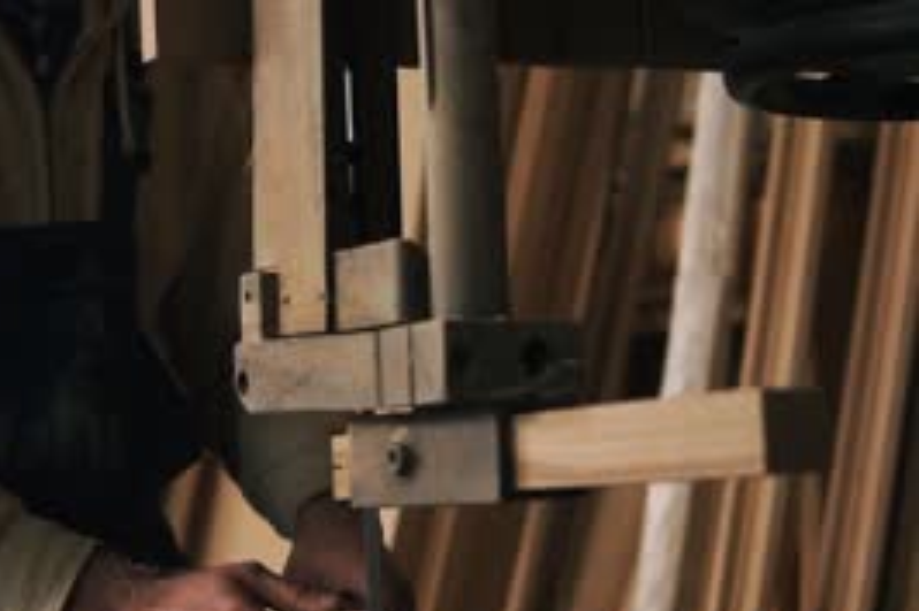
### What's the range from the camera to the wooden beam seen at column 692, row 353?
The camera is 3.63 m from the wooden beam seen at column 692, row 353.

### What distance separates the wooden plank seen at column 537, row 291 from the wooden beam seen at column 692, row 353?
Roughly 0.24 m.

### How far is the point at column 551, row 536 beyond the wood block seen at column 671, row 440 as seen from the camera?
1.83 m more distance.

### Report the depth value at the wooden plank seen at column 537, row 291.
Its depth is about 3.80 m.

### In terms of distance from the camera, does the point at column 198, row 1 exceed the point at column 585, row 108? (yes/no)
no

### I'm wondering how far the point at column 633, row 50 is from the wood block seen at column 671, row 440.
I get 0.57 m.

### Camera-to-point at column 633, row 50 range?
2.57 m, roughly.

